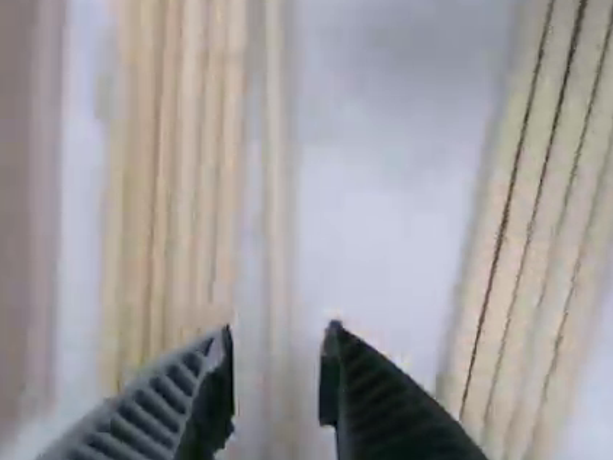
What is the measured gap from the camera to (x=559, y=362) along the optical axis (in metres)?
0.16

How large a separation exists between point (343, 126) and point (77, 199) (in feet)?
0.25

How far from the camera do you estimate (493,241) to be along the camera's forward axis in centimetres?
15.6

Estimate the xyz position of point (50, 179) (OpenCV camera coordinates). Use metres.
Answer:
(-0.068, -0.014, 0.172)

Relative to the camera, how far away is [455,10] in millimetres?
151

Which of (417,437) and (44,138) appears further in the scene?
(44,138)

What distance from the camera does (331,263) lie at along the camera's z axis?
0.17 m

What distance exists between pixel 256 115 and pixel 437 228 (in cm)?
5.2

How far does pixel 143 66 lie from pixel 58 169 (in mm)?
36

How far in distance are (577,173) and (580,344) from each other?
0.04 m

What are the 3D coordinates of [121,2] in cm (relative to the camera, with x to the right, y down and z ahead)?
(-4.7, -5.8, 16.6)

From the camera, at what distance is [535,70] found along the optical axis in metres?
0.15

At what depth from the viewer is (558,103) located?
0.15 metres

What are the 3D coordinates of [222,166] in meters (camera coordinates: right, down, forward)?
(-0.021, -0.016, 0.166)

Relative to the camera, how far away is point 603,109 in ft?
0.48

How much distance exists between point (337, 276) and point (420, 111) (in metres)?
0.04

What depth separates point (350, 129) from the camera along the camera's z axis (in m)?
0.16

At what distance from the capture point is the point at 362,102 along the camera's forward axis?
0.16 meters

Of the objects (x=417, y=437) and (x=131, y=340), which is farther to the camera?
(x=131, y=340)

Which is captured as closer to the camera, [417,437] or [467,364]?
[417,437]

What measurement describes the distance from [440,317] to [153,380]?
77mm
